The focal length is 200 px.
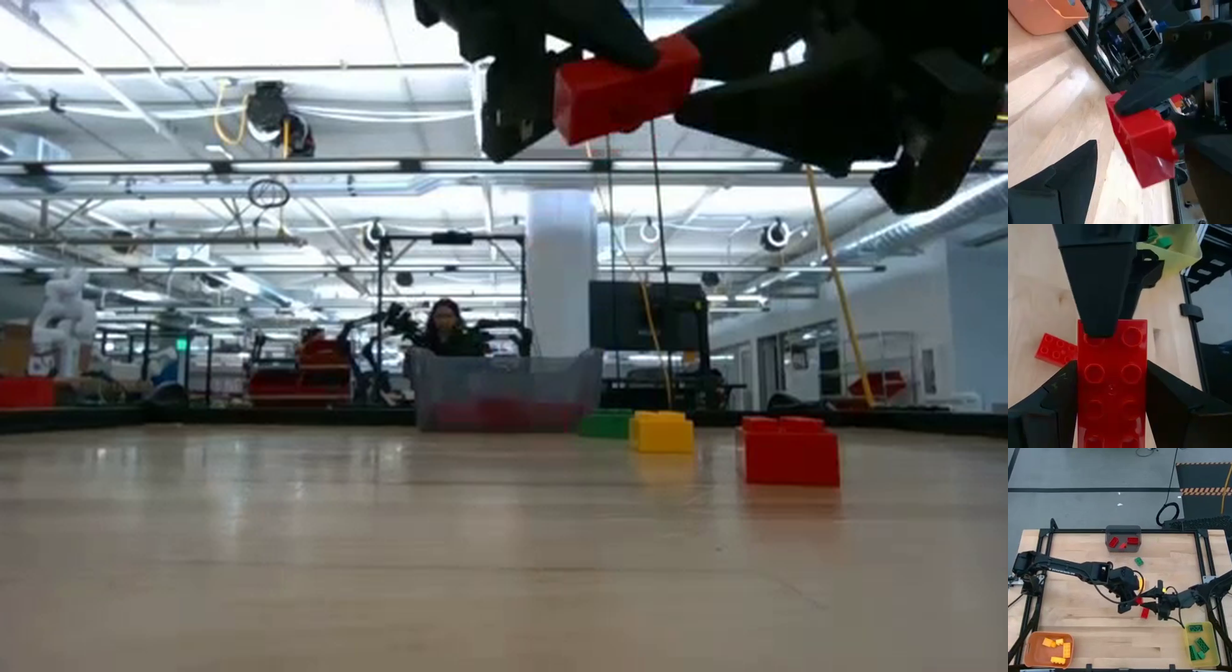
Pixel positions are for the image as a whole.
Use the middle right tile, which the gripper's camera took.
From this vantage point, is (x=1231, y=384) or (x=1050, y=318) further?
(x=1231, y=384)

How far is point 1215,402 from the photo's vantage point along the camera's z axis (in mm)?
68

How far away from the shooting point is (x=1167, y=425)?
0.247 feet

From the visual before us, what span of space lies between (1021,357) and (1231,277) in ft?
7.448

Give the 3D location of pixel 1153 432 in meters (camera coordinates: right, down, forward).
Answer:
(0.014, 0.041, 0.088)

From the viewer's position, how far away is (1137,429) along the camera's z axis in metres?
0.095

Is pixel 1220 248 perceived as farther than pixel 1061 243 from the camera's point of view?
Yes

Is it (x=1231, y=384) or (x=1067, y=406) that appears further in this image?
(x=1231, y=384)

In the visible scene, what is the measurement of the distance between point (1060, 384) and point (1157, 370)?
44 millimetres

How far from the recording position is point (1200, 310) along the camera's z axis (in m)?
0.442

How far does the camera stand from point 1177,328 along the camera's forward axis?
1.320 feet

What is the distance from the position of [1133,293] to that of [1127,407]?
0.241ft

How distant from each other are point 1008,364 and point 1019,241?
0.642ft

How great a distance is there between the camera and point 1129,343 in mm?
93

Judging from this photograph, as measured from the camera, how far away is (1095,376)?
0.092 metres

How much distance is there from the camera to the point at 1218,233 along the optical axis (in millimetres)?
569

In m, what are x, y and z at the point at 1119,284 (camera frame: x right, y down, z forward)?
(0.000, -0.020, 0.077)
